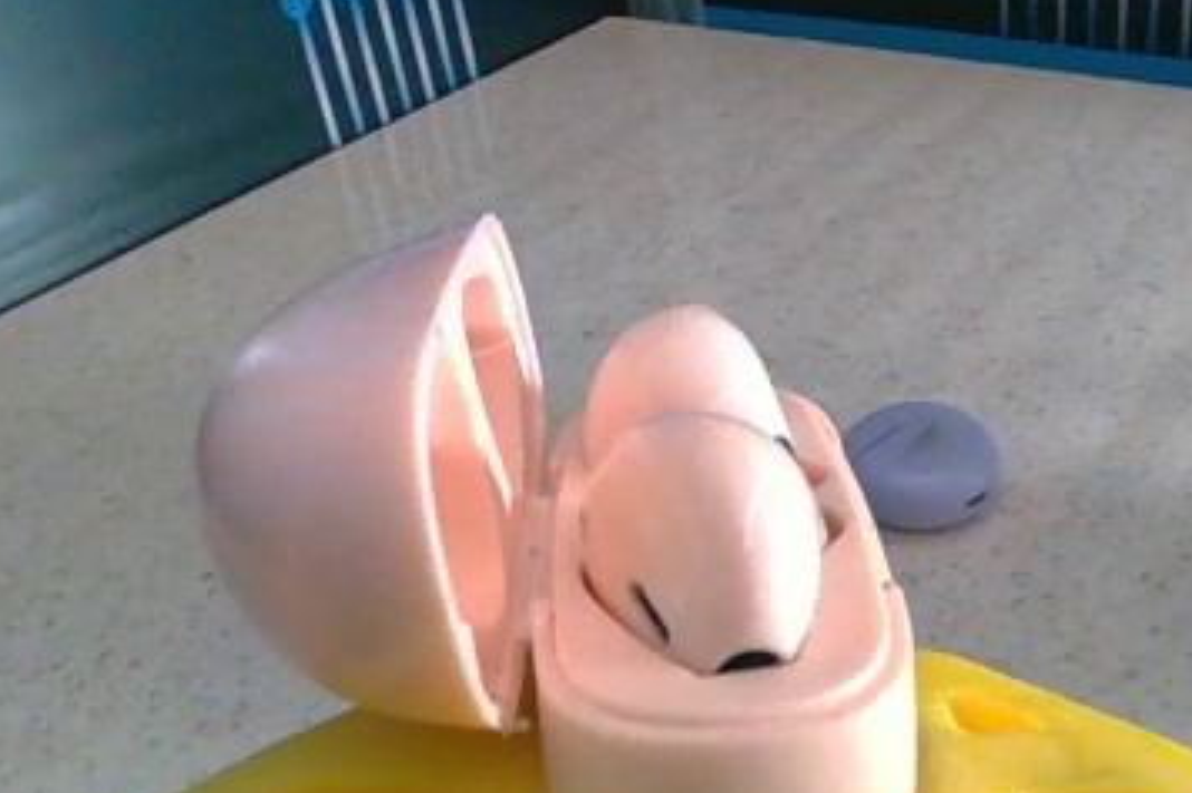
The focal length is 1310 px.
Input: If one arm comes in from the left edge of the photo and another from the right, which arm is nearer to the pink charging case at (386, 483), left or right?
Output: left
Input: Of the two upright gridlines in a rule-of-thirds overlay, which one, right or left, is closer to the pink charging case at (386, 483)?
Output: left
